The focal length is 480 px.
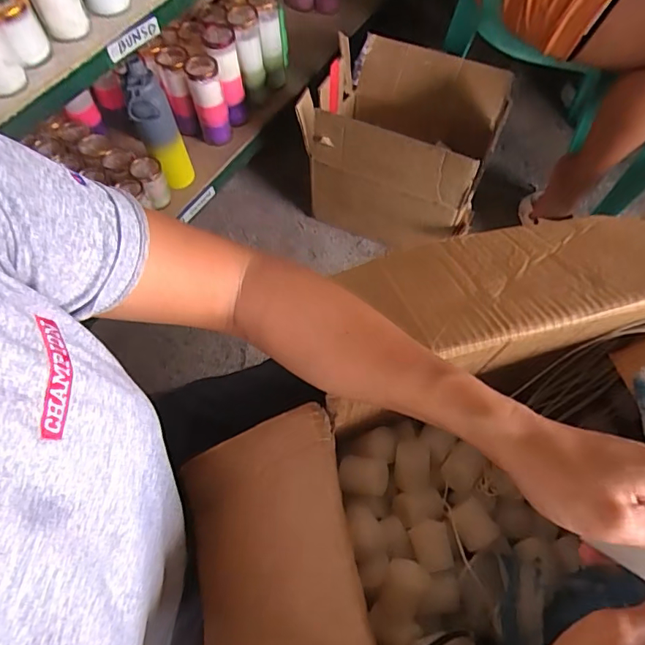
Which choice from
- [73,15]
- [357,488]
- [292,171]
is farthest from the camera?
[292,171]

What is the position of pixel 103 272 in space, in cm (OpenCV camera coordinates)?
(-12.4, -2.8, 27.2)

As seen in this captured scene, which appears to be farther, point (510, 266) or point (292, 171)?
point (292, 171)

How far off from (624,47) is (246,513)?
1011mm

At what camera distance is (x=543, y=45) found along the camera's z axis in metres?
0.955

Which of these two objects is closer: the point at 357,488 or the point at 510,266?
the point at 510,266

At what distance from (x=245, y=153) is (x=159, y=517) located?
1076 mm

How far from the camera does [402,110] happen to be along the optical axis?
50.04 inches

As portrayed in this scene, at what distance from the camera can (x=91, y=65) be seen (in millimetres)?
733

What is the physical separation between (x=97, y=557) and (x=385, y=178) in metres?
0.983

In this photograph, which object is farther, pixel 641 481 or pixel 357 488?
pixel 357 488

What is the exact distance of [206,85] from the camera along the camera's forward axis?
1.085 m

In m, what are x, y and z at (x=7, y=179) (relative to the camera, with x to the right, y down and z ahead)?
(-0.149, -0.068, 0.227)

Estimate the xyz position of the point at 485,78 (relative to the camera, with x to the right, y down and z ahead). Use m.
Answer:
(0.379, -0.569, 1.121)

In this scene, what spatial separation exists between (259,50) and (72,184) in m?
1.106

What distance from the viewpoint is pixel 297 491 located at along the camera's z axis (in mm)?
350

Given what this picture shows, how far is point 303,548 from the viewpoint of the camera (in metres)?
0.333

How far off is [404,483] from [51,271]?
1.301 feet

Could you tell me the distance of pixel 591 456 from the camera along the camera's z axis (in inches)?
10.11

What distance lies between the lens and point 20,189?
0.232 m

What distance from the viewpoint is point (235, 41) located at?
3.664 feet

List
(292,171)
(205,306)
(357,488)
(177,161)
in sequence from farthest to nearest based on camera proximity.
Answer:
1. (292,171)
2. (177,161)
3. (357,488)
4. (205,306)

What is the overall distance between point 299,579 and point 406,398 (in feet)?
0.480
